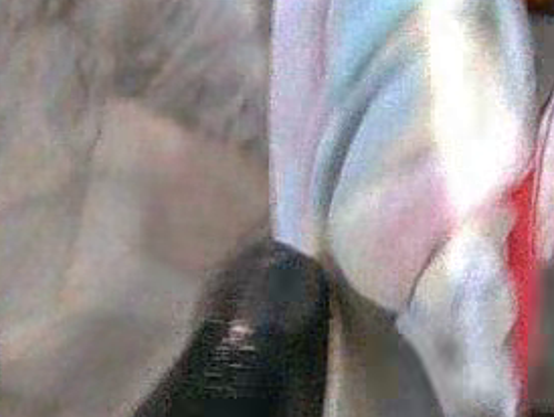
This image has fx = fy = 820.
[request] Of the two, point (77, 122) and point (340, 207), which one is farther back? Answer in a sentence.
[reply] It's point (77, 122).
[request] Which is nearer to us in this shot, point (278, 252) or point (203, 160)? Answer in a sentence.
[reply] Point (278, 252) is the nearer one.
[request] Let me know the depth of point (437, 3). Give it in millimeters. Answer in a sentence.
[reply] I'd estimate 100 millimetres.
